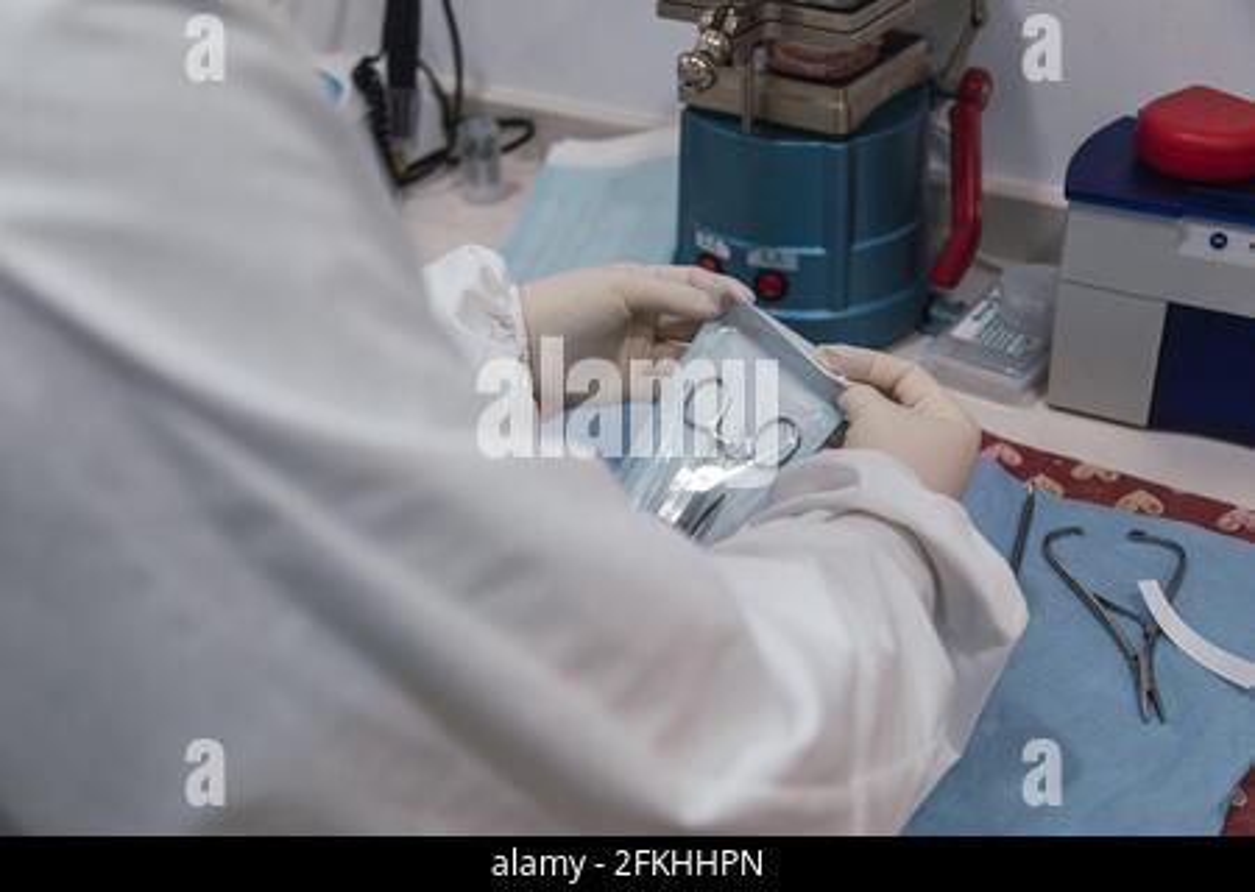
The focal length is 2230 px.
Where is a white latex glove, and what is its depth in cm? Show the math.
Pixel: (620, 324)
Edge pixels: (531, 349), (746, 288)
Span in pixels = √((746 − 531)² + (349 − 288)²) = 223 px
True span ≈ 14.4 cm
Distance from the camera = focal length × true span / span in pixels = 2230 × 14.4 / 223 = 144.0 cm
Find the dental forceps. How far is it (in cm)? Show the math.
Pixel: (1119, 611)
Edge pixels: (1080, 528), (1167, 720)
Span in pixels = √((1167 − 1080)² + (720 − 528)²) = 211 px
True span ≈ 12.6 cm
Distance from the camera = focal length × true span / span in pixels = 2230 × 12.6 / 211 = 133.2 cm
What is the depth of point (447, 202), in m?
1.938
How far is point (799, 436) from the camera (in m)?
1.342
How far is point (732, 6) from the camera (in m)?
1.523
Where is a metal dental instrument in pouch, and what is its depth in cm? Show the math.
Pixel: (732, 425)
Edge pixels: (659, 517), (799, 338)
Span in pixels = √((799 − 659)² + (517 − 338)²) = 227 px
True span ≈ 13.7 cm
Distance from the camera = focal length × true span / span in pixels = 2230 × 13.7 / 227 = 134.6 cm
